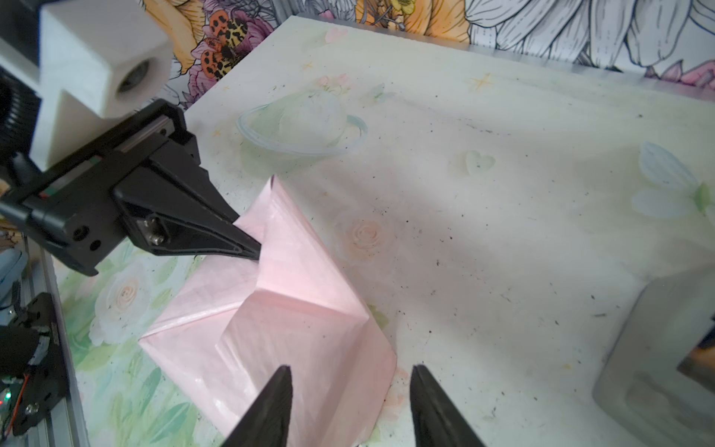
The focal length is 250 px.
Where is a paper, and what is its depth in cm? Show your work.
Pixel: (299, 303)
Opposite edges: (206, 416), (347, 281)
Size in pixels = sqrt((347 - 206)^2 + (416 - 281)^2) = 195 px
Physical size: about 10.0 cm
Depth = focal length * physical size / size in pixels = 250 * 10.0 / 195 = 12.8 cm
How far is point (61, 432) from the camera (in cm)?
30.8
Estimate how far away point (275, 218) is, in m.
0.133
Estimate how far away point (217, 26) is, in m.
0.581
